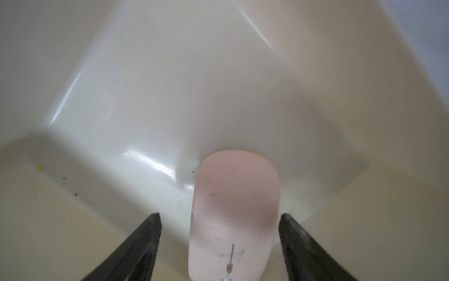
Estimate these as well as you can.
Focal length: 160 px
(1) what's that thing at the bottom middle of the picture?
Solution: it's a smooth, pale pink rounded object that looks like a computer mouse.
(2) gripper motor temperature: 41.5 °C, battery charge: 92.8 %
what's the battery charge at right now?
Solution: 92.8 %
(3) Which direction and how far sideways to align the fingertips with the pink mouse at x=234, y=207?
Solution: 9 mm right, roughly.
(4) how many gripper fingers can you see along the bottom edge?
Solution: two dark ones
(5) vertical offset, wrist-cam image, gripper line to the pink mouse at x=234, y=207
Solution: Roughly 7 mm up.
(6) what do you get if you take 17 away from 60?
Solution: 60 minus 17 is 43.
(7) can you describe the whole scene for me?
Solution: the camera is looking down into a glossy cream-coloured container with sloping sides. a pale pink rounded object sits near the bottom of the view, with dark gripper tips on either side of it. the picture is a bit blurry, and there are some shiny reflections on the surface.
